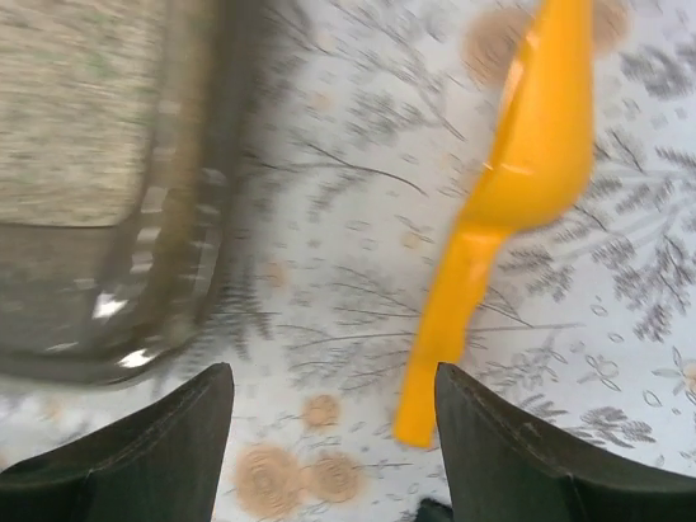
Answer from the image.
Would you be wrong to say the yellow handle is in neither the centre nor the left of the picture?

no

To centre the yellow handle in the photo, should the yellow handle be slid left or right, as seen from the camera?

left

